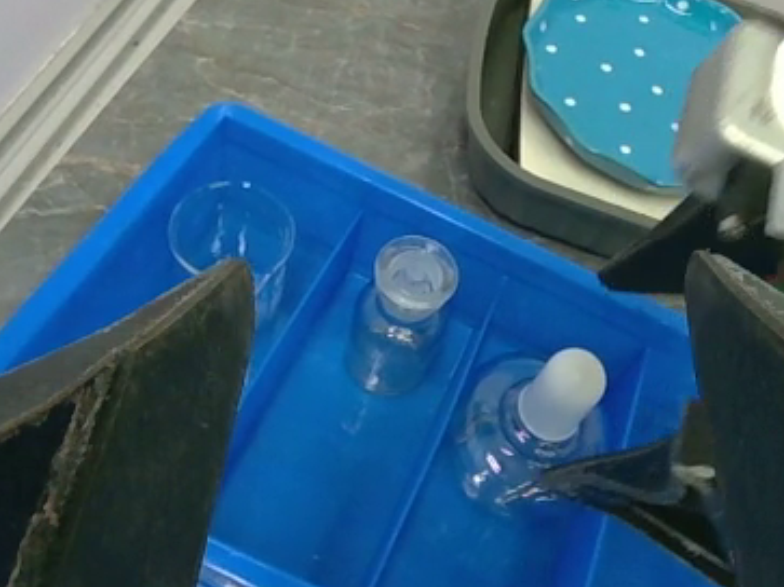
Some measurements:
### With a reach of 10 centimeters from the fingertips, would the gripper be unable to touch the blue bin at (x=363, y=564) without moving the arm? Reply YES or NO.
YES.

### As seen in the frame, on which horizontal side of the small flask at (x=396, y=333) are the fingertips?
Right.

### In the camera image, is the blue bin at (x=363, y=564) up or down from the small flask at (x=396, y=333)?
Down.

